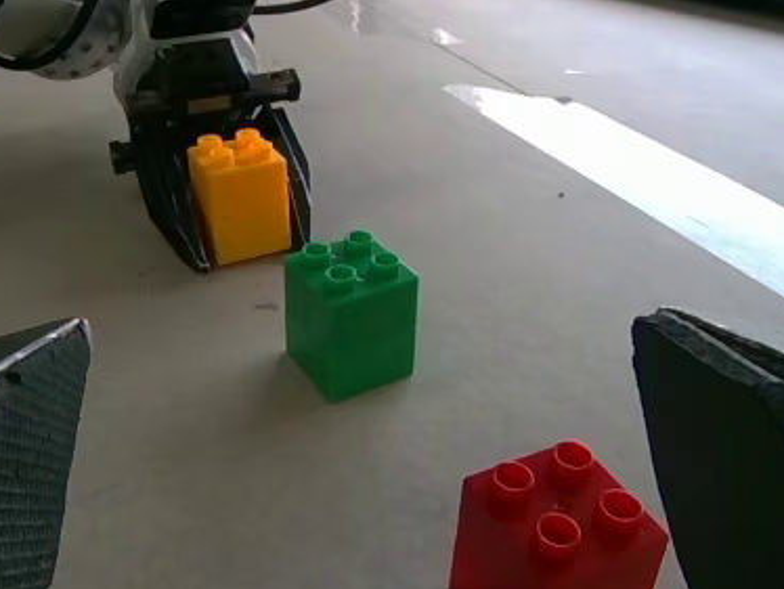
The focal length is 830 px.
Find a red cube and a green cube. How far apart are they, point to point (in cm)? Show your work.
Red cube: at (560, 552), depth ≈ 16.2 cm
Green cube: at (351, 290), depth ≈ 25.0 cm
Difference across the image ≈ 5.8 cm
Depth difference = 25.0 - 16.2 = 8.8 cm
Straight-line distance = √(difference across the image² + depth difference²) = √(5.8² + 8.8²) = 10.5 cm
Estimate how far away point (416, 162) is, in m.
0.407
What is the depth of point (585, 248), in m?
0.333
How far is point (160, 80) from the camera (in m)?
0.354
